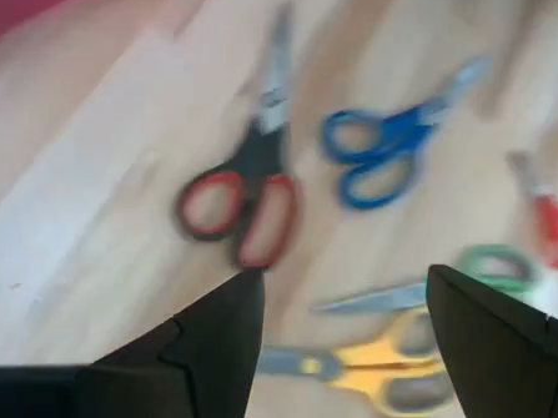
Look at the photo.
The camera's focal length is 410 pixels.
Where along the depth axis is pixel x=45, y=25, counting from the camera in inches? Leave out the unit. 10.1
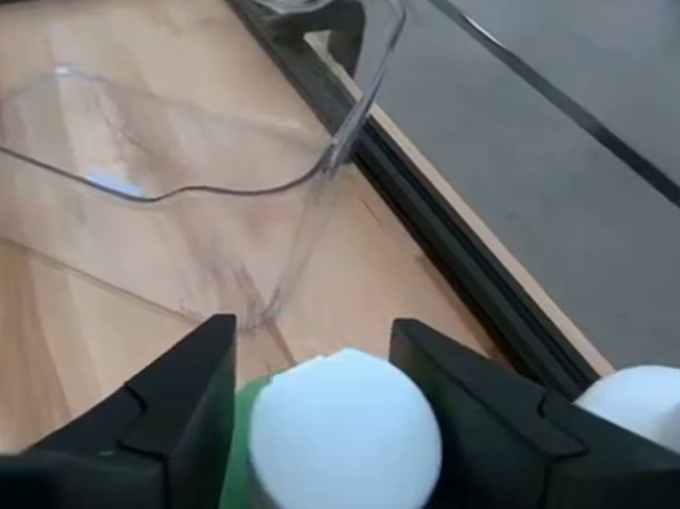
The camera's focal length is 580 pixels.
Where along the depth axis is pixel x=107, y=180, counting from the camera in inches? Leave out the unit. 12.8
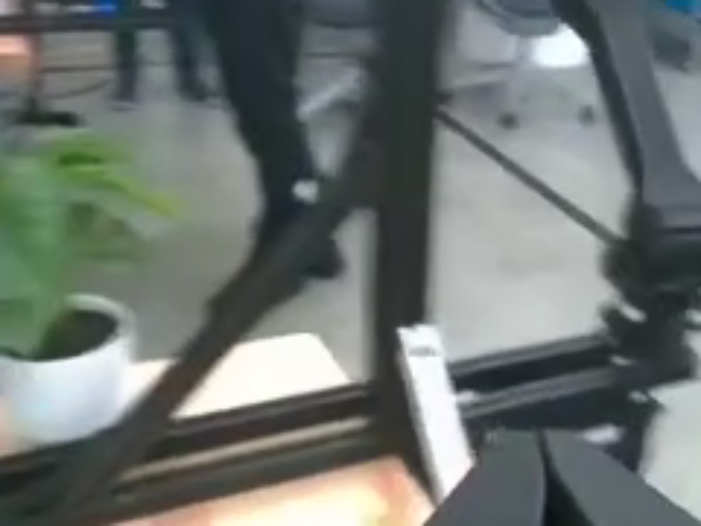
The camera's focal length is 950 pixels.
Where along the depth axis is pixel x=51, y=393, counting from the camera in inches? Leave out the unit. 26.1
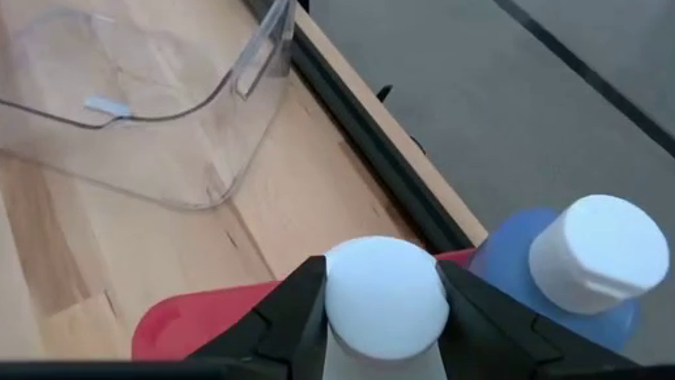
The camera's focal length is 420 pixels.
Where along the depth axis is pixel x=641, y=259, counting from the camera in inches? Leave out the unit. 4.1
